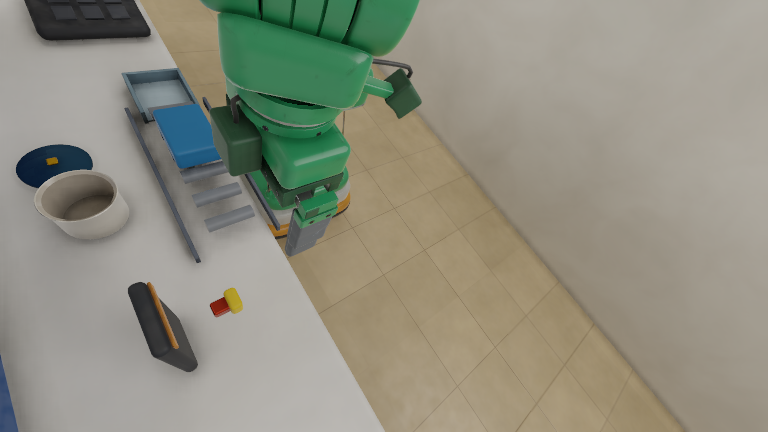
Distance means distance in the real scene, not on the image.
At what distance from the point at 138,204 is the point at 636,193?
1.873m

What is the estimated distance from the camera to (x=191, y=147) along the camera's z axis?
604mm

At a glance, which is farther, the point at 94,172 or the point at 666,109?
the point at 666,109

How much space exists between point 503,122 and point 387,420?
65.09 inches

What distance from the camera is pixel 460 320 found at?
5.065 feet

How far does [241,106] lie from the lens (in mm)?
181

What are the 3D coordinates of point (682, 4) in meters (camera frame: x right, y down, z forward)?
(1.094, -0.775, 1.110)

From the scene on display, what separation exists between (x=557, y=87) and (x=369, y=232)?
120.5 cm

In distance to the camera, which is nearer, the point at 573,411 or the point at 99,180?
the point at 99,180

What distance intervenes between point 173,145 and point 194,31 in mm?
1940

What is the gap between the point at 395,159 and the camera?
198.5 cm

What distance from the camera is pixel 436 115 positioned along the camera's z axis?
217.6cm

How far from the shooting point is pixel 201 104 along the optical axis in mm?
1704

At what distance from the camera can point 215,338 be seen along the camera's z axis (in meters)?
0.541

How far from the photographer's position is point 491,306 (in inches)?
64.86

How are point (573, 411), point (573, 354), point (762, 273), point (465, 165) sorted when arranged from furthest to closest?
point (465, 165), point (573, 354), point (573, 411), point (762, 273)

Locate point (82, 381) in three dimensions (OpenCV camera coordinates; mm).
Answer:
(-457, 251, 459)

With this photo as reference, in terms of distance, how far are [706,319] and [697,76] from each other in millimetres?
1076

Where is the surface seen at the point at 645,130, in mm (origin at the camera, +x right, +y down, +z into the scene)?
(1138, -372, 1318)

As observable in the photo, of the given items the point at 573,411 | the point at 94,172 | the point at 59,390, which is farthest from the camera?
the point at 573,411

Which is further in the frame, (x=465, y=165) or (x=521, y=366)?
(x=465, y=165)

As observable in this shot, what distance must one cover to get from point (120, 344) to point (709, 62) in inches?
74.82

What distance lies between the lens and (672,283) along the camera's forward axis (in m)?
1.444
